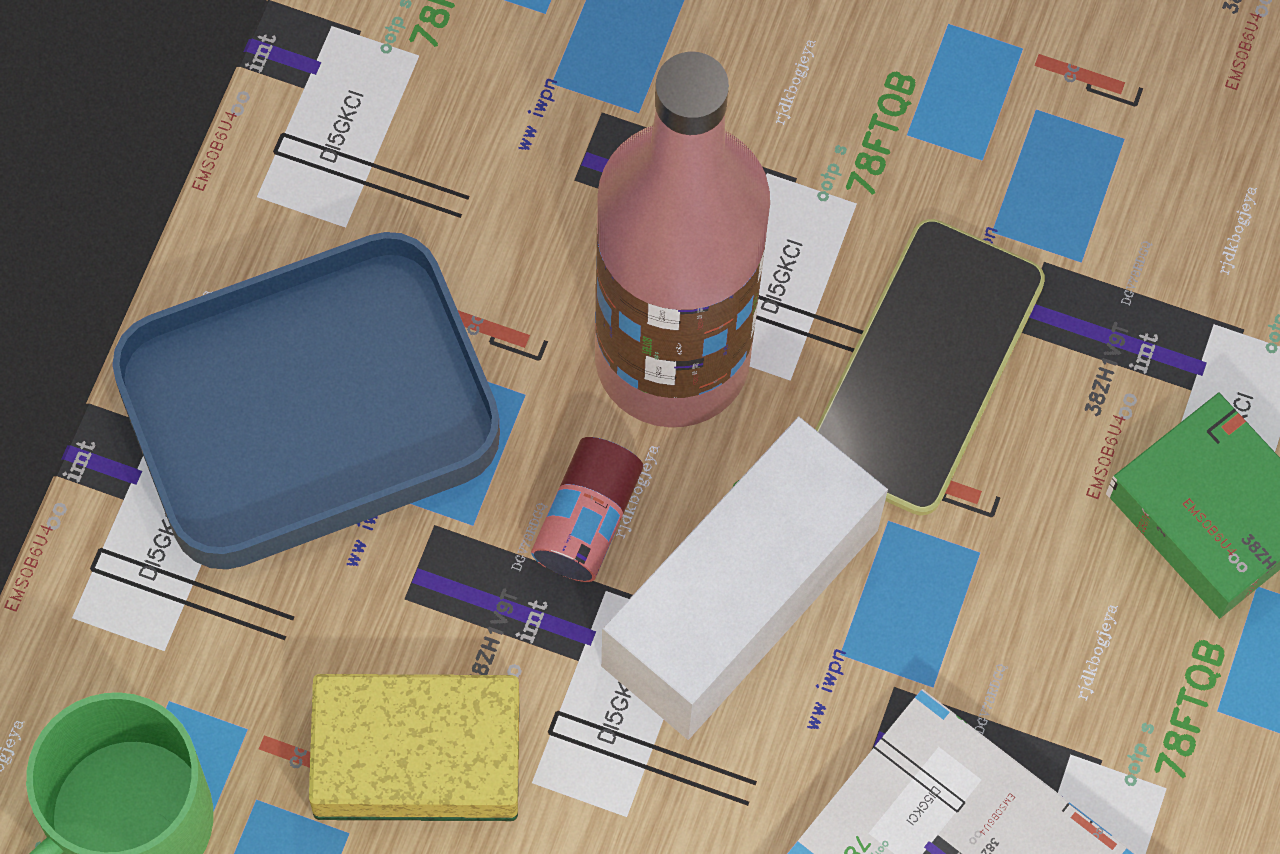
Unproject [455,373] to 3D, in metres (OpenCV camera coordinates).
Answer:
(-0.089, -0.026, 1.775)

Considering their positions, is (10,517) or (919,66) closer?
(919,66)

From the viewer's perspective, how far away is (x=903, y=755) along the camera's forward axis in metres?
1.685

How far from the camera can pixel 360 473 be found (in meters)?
1.756

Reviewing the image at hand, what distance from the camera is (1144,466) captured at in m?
1.739

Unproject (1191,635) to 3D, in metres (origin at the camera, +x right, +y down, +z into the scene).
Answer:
(0.262, 0.099, 1.739)

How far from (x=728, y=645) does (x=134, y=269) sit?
99.5 centimetres

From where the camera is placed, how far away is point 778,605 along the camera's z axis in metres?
1.676

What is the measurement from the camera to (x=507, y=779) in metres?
1.674

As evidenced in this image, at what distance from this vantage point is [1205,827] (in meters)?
1.706

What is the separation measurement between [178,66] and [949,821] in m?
1.137

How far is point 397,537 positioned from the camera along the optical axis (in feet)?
5.737

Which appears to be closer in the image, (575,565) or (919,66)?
(575,565)

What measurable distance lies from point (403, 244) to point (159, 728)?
0.893ft

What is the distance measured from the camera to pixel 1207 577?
1721 millimetres
